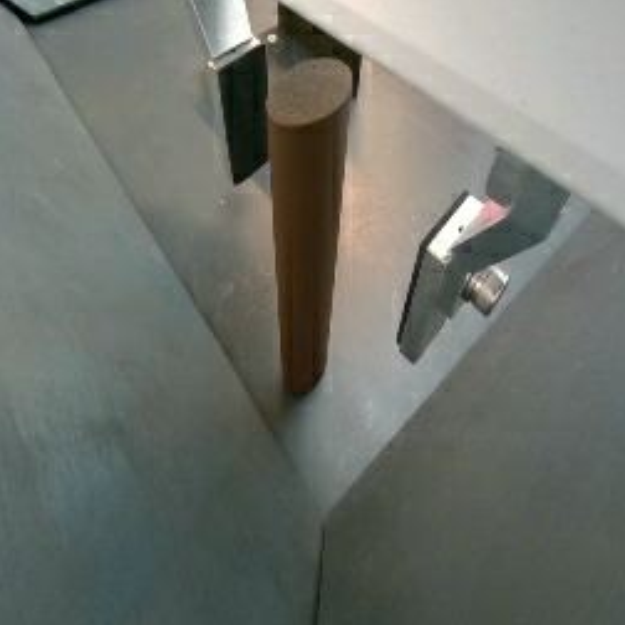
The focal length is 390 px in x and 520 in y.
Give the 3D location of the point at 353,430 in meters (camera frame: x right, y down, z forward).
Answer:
(0.025, 0.054, 0.237)

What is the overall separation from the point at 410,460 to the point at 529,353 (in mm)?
83

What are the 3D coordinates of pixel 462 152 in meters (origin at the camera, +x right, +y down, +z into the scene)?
(0.135, -0.108, 0.349)

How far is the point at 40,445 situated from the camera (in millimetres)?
136

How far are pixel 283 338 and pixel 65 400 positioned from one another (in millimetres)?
103

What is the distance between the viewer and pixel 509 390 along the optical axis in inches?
8.08

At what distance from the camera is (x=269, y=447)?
0.215 m

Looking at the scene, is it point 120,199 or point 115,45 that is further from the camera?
point 115,45

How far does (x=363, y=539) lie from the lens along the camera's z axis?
0.601 ft

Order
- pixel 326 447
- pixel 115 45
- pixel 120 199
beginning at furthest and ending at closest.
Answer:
pixel 115 45 > pixel 120 199 > pixel 326 447

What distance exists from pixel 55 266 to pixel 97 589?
13.2 centimetres

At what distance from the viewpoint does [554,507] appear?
14.5cm

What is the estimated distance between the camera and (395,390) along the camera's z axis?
0.249 meters

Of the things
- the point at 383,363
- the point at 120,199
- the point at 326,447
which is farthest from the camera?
the point at 120,199

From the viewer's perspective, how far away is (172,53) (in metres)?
0.404

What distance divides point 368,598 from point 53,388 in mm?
143

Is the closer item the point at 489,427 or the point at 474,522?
the point at 474,522

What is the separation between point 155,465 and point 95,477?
2.5 centimetres

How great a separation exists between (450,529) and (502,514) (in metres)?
0.021

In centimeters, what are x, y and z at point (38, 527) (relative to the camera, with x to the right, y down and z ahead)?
(-8.7, 5.1, 12.0)

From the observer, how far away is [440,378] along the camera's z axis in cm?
25.3

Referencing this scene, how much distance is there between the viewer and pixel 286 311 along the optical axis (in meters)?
0.191

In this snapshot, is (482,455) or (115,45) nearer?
(482,455)
